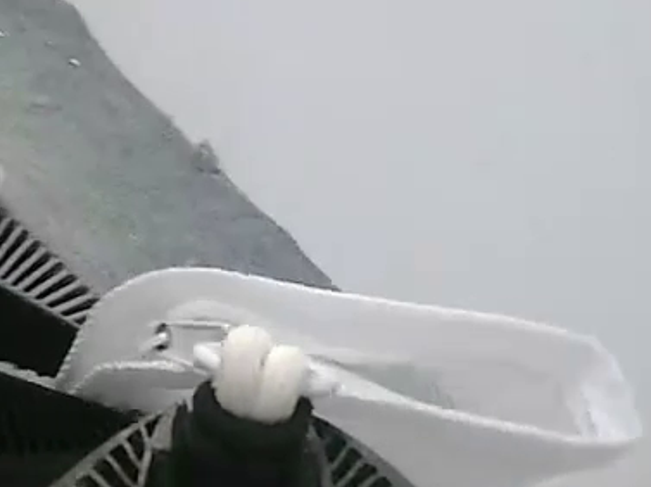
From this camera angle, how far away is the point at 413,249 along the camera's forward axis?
55.9 cm

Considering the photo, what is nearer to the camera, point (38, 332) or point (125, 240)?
point (38, 332)

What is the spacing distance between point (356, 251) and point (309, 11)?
0.184 m

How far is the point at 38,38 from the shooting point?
24.56 inches

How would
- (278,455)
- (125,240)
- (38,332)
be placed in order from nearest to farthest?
1. (278,455)
2. (38,332)
3. (125,240)

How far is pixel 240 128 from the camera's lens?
62.9 cm

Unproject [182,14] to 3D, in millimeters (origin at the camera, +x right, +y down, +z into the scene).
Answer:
(-120, -190, 653)

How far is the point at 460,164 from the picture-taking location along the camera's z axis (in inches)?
21.01

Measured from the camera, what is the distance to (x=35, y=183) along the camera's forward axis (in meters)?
0.475

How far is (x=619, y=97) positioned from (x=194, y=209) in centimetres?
28.4

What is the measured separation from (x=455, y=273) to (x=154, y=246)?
0.678ft

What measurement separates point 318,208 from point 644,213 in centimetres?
22.9

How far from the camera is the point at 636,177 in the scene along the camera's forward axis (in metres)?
0.480

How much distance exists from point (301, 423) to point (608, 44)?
0.446 meters

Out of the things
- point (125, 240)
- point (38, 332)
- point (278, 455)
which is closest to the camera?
point (278, 455)

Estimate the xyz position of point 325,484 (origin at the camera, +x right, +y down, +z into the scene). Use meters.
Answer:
(0.000, 0.033, 0.107)

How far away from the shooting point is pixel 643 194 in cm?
47.7

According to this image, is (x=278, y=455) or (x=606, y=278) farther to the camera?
(x=606, y=278)

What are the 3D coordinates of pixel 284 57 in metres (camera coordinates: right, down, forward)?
(-0.032, -0.142, 0.603)

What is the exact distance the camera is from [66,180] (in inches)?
19.42

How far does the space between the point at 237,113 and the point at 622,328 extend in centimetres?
33.2

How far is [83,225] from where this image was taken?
46.6cm
